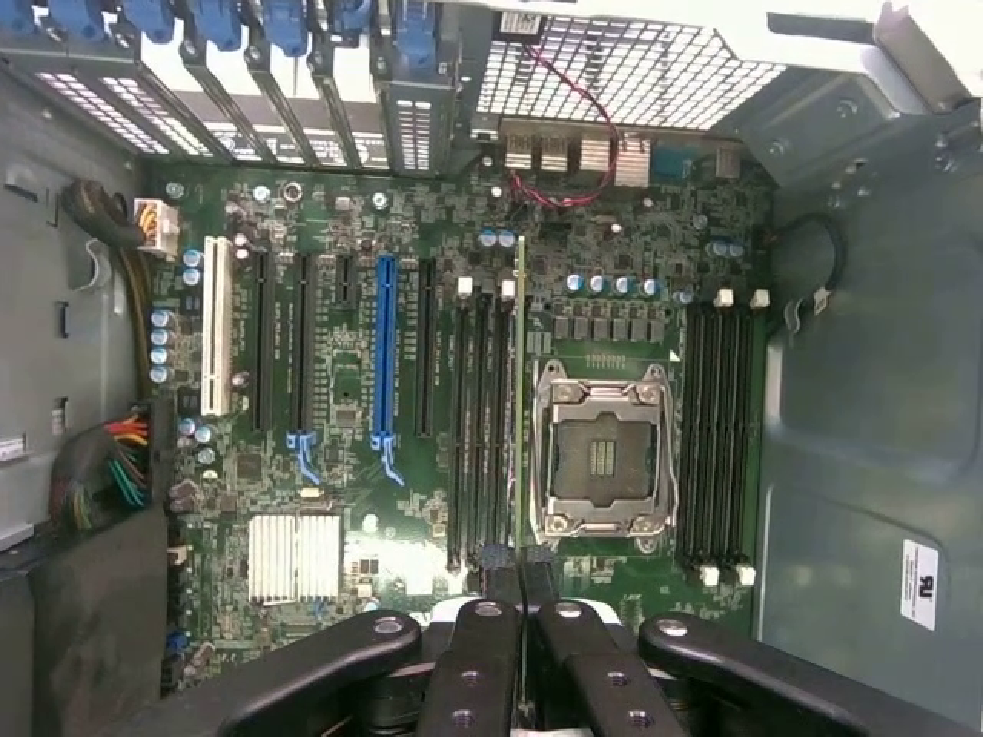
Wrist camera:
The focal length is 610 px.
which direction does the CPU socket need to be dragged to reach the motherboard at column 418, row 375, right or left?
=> Left.
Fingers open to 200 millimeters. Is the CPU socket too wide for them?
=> No.
